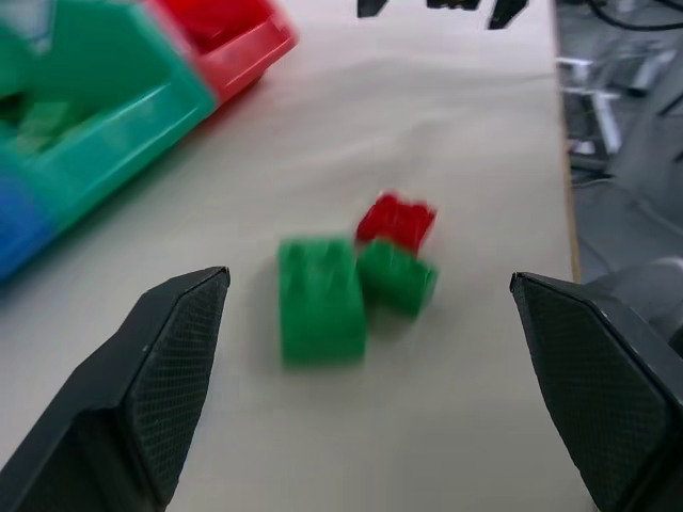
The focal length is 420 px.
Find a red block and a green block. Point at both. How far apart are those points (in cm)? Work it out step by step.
Red block: pixel (399, 221), depth: about 19.8 cm
Green block: pixel (321, 296), depth: about 15.9 cm
Difference across the image: about 4.7 cm
Depth difference = 19.8 - 15.9 = 3.9 cm
Total distance = sqrt(difference across the image^2 + depth difference^2) = sqrt(4.7^2 + 3.9^2) = 6.1 cm
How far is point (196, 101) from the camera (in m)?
0.240
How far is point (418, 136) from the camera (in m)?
0.277
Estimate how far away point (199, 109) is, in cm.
24.1
